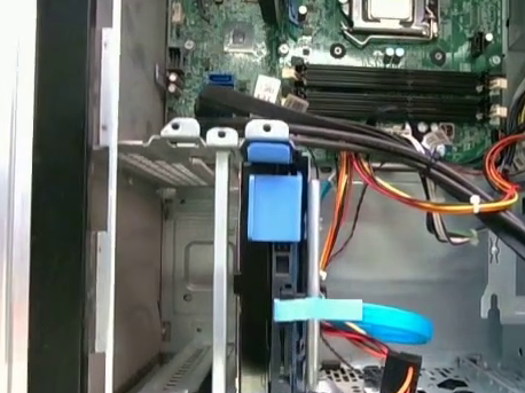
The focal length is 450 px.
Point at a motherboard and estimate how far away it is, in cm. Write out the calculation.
Location: (388, 39)
Edges: (167, 58), (502, 58)
Size in the image = 502 − 167 = 335 px
Physical size ≈ 24.3 cm
Distance = focal length × physical size / size in the image = 450 × 24.3 / 335 = 32.6 cm
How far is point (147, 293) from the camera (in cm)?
28.4
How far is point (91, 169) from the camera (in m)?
0.163
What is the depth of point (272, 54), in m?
0.323
